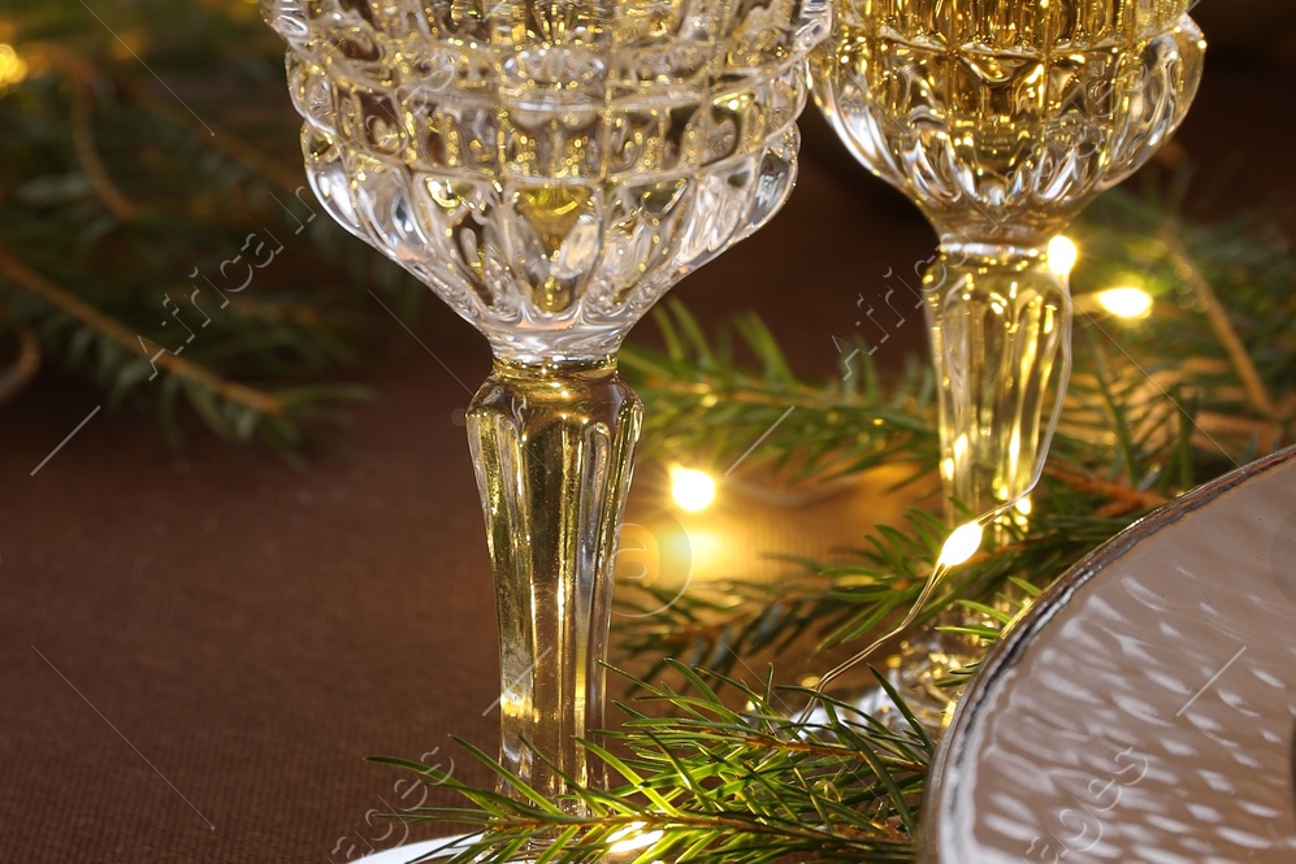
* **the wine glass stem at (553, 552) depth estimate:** 19.9 inches
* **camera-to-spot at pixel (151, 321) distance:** 26.3 inches
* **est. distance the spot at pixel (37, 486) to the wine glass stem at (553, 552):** 5.3 inches
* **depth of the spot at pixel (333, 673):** 22.1 inches
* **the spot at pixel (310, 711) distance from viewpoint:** 21.7 inches
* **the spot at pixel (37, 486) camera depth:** 24.6 inches
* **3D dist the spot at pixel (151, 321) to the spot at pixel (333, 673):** 4.6 inches
